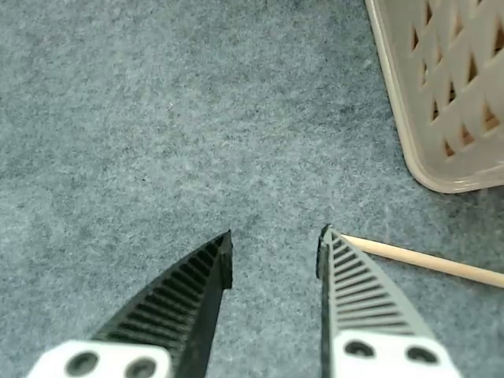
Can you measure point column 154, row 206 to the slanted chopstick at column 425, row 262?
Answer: Somewhere around 13.2 cm.
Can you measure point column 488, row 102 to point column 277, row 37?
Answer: Somewhere around 11.5 cm.
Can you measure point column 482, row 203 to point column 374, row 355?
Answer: Somewhere around 12.7 cm.
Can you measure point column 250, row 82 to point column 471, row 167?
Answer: Somewhere around 11.1 cm.
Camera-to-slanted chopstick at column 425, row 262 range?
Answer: I'd say 15.9 cm.
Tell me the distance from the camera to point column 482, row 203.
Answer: It's 16.5 cm away.
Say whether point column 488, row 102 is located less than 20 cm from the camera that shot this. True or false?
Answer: True.
